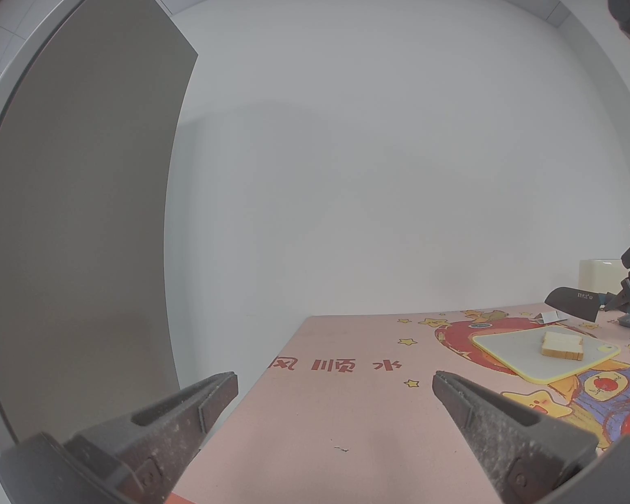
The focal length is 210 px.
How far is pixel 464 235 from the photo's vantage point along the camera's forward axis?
0.590m

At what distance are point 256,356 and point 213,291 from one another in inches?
10.13

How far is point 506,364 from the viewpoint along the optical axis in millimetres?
214

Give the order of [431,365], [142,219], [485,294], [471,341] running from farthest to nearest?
[485,294], [142,219], [471,341], [431,365]

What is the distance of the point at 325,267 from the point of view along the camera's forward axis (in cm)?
63.9

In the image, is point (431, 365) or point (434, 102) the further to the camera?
point (434, 102)

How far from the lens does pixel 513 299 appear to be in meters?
0.544

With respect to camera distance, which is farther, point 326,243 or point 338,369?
point 326,243

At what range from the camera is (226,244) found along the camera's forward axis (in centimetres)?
68.0

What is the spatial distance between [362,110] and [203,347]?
1000mm

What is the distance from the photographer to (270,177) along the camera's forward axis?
676 millimetres

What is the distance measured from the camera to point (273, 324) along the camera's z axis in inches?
25.32

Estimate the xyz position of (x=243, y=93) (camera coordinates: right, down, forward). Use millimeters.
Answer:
(-281, -619, 710)

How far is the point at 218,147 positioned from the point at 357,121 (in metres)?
0.492

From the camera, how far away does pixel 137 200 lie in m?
0.449

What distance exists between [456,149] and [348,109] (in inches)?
15.66

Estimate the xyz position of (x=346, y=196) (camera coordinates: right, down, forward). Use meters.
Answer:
(0.095, -0.172, 0.648)

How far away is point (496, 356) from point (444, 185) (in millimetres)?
548

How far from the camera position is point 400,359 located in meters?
0.297

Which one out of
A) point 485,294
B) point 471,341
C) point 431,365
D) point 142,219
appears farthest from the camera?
point 485,294

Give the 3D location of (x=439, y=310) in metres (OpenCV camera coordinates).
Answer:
(0.387, 0.175, 0.579)

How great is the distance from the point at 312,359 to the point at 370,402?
14.1 centimetres

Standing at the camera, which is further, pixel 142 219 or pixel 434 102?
pixel 434 102
